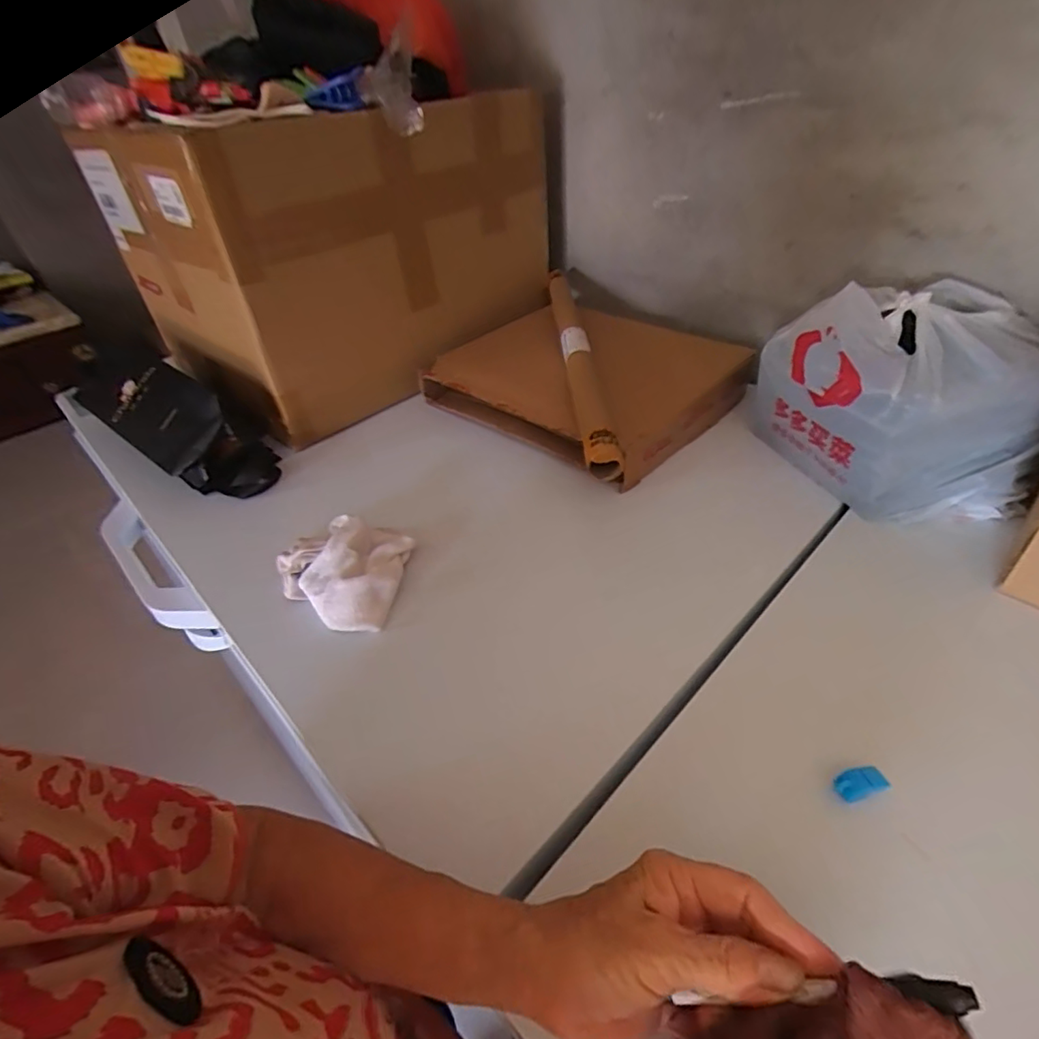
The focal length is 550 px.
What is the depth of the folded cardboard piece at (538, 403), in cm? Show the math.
Edges: (438, 357), (713, 425)
Real span ≈ 40.4 cm
Apparent span = √((713 - 438)² + (425 - 357)²) = 283 px
Distance = focal length × real span / apparent span = 550 × 40.4 / 283 = 78.5 cm
